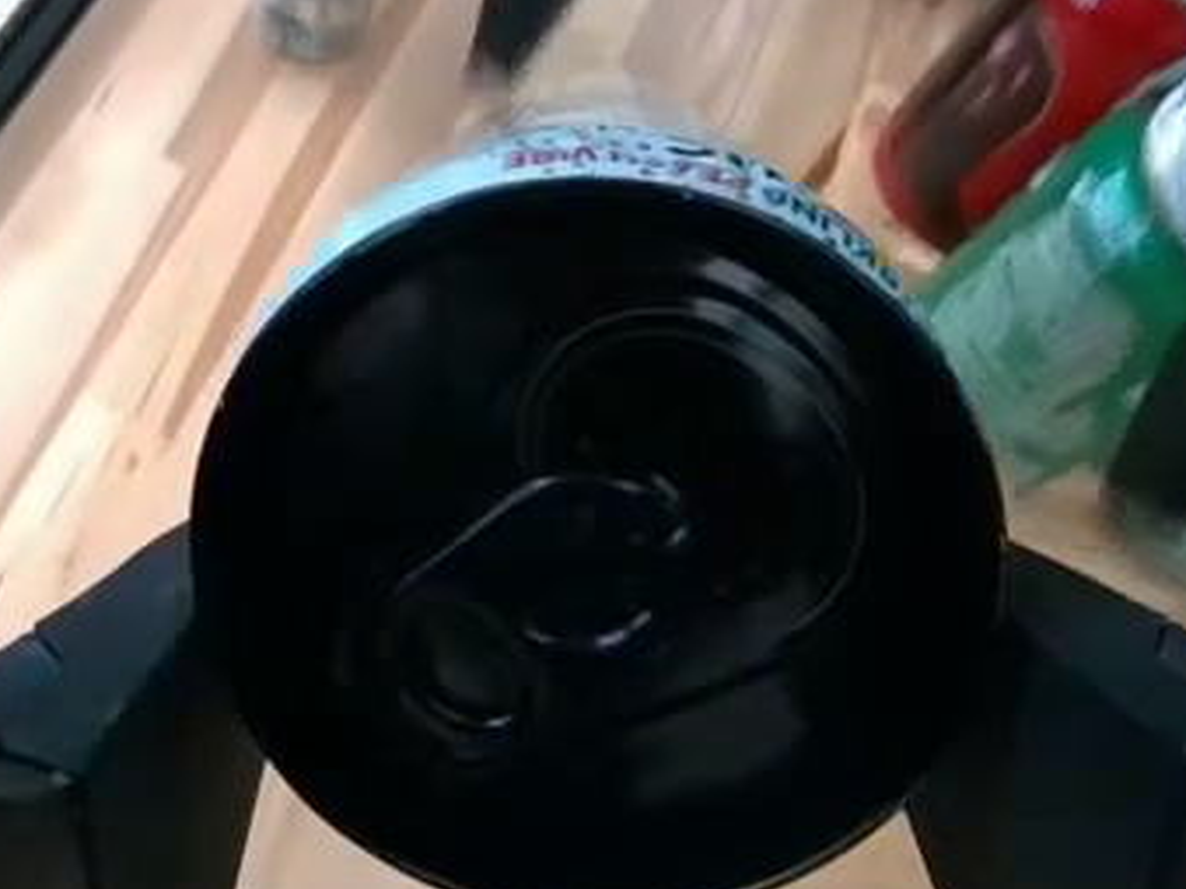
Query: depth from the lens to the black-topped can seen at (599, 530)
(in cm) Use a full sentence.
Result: In camera coordinates, the black-topped can seen at (599, 530) has a depth of 8.0 cm.
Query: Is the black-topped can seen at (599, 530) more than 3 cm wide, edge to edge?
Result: Yes
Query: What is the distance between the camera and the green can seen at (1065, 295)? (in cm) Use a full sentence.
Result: In camera coordinates, the green can seen at (1065, 295) has a depth of 25.0 cm.
